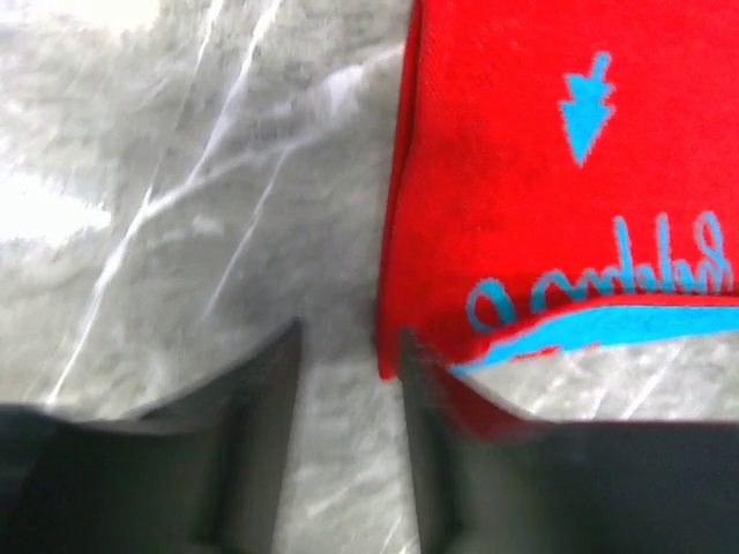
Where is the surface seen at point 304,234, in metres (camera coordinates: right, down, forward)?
(-0.021, -0.015, 0.147)

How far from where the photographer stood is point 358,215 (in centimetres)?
15.1

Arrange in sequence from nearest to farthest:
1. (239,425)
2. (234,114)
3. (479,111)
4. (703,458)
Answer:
(703,458)
(239,425)
(234,114)
(479,111)

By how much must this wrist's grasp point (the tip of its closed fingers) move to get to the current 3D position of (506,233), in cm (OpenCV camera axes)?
(5.9, -3.5, 2.2)

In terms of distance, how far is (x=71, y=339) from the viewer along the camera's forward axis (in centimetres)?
13.1

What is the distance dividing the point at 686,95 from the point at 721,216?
7.1cm

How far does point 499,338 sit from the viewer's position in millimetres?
190

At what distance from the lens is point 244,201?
13.5cm

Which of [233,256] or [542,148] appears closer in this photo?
[233,256]

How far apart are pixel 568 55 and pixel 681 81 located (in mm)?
62

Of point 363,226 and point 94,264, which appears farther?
point 363,226

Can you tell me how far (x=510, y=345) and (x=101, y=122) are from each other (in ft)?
0.549

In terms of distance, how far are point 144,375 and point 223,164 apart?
0.072 m

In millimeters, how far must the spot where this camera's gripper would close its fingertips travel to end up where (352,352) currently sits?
26

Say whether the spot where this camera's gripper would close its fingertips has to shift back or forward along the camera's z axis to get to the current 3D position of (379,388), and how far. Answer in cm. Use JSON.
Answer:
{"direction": "forward", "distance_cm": 3.6}

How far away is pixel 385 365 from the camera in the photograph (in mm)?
176

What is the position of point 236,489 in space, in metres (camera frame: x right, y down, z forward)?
(-0.021, 0.034, 0.073)

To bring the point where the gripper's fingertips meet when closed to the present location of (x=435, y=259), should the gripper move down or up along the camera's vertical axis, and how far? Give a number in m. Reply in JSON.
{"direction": "up", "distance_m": 0.025}

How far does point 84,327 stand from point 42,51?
0.237ft

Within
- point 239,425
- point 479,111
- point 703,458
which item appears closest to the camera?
point 703,458

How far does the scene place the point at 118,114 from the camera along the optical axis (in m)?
0.114

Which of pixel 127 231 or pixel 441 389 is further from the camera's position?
pixel 127 231

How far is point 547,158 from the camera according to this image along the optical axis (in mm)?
166

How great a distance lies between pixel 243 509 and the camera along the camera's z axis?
0.078 m

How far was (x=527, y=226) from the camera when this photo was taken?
0.174 m

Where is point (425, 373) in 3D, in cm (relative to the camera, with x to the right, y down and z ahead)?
(1.3, 2.1, 10.0)

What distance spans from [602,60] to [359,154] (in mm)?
97
